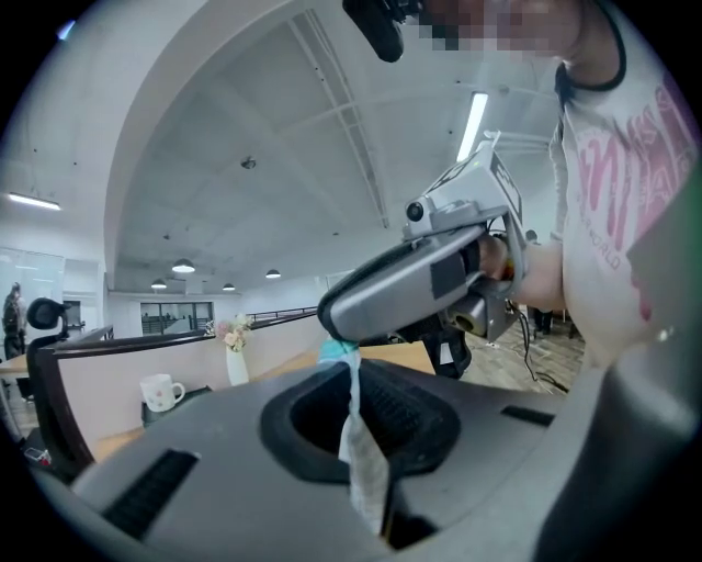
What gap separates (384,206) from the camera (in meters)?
4.06

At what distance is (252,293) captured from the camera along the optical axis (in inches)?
218.91

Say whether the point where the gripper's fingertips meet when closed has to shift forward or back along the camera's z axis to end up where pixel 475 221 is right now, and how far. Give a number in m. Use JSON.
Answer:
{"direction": "back", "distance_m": 0.025}

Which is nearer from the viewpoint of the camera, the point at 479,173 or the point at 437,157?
the point at 479,173

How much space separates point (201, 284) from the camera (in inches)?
178.87

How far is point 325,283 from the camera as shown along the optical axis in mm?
5548

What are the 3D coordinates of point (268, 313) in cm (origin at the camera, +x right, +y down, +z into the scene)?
(-290.2, 125.0, 536.3)

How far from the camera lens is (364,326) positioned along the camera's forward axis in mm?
76

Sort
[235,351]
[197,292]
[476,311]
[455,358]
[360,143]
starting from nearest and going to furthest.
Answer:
[476,311], [235,351], [455,358], [360,143], [197,292]

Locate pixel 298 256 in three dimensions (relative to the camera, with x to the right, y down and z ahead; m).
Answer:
(-1.814, -0.750, 5.567)

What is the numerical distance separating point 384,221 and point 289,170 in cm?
317.4

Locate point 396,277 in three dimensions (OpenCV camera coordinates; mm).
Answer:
(21, 0, 74)

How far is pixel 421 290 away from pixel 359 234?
222.63 inches

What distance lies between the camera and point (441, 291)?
77mm

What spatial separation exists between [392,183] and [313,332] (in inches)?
133.64

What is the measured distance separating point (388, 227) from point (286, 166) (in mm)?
3790

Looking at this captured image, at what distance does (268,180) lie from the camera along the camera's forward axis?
8.627 ft

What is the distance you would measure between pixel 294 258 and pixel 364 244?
247.8cm

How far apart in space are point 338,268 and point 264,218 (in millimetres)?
2730

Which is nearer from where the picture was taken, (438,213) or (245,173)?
(438,213)

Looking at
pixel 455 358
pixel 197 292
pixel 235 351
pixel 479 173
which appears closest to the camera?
pixel 479 173

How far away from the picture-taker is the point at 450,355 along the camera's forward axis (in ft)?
3.54

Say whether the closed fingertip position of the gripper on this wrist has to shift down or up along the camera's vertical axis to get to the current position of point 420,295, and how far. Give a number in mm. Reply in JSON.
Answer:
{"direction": "up", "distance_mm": 45}

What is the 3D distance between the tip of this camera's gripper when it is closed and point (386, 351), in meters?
0.87

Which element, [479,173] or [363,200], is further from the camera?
[363,200]

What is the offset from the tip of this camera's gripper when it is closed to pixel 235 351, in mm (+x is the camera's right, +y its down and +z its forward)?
(-453, 232, 417)

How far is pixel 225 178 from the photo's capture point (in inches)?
88.48
